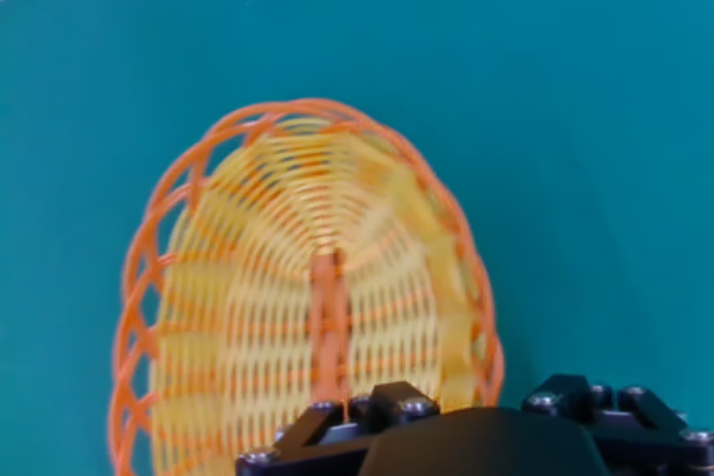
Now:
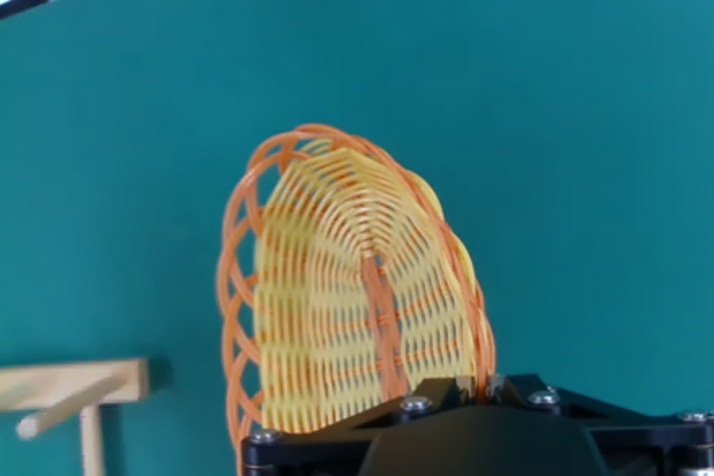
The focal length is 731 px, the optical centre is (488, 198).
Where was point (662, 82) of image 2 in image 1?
[614, 196]
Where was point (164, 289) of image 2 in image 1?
out of view
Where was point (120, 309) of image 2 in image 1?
out of view
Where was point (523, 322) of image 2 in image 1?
out of view
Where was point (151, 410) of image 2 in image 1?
out of view
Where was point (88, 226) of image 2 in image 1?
out of view
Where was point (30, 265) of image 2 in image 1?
out of view
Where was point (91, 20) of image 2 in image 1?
out of view
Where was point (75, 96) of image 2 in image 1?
out of view
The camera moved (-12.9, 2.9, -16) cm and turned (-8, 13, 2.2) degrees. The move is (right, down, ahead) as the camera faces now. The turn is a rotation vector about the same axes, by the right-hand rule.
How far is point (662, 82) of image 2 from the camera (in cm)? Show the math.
Match in image 1: (614, 196)
Lens distortion: small
With the camera's turn undone = (614, 196) rotated by (8, -13, -2.2) degrees = (445, 92)
Parallax in x = 445 − 662 = -217 px
Pixels from centre = 445 − 488 = -43 px
Depth = (focal length × move right − pixels from centre × move ahead) ÷ parallax = (731 × (-12.9) − (-43) × (-16)) ÷ (-217) = (-9429.9 − 688) ÷ (-217) = -10117.9 ÷ (-217) = 46.6 cm
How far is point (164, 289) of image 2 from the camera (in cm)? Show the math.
Match in image 1: out of view, so can't triangulate
Estimated depth ≈ 44.4 cm
